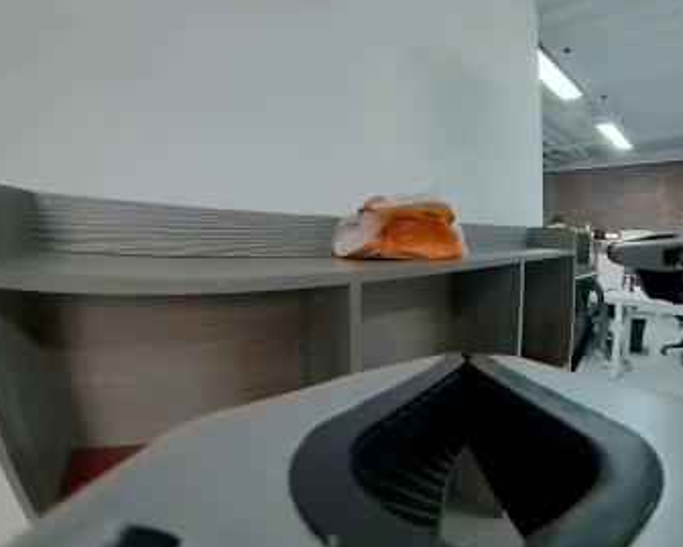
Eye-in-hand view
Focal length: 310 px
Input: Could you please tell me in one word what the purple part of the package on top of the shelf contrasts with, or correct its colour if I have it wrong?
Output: Orange
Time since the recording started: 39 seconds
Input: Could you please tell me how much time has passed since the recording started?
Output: 39 seconds
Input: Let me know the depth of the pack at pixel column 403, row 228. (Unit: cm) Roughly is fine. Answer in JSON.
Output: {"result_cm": 38}
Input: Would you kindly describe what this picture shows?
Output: An orange and white plastic package sits on top of a grey wood-grain shelf unit against a pale wall, with a dark gripper-like frame in the foreground and an office area in the background at right.
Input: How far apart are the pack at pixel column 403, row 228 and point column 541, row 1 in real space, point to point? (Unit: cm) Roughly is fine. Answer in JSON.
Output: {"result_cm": 224}
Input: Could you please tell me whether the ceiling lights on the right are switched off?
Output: No, the ceiling lights are on.
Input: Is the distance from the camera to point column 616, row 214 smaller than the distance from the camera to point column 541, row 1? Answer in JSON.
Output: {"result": false}
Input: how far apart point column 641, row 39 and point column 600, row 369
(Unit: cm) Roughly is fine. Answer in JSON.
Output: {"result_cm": 298}
